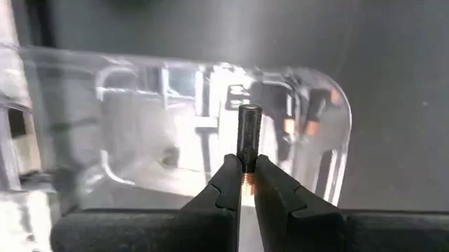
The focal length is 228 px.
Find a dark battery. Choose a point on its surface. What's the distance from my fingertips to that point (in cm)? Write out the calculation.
Where the fingertips would meet: at (247, 167), depth ≈ 11.0 cm
Dark battery: at (247, 129), depth ≈ 10.3 cm
Ahead = object depth − fingertip depth = 10.3 − 11.0 = -0.7 cm
Right of the fingertips ≈ 0.0 cm
Down from the fingertips ≈ -1.8 cm
Distance = √(ahead² + right² + down²) = √((-0.7)² + 0.0² + (-1.8)²) = 1.9 cm
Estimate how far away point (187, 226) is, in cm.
3.4
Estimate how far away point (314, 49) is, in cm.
22.3
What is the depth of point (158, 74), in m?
0.254
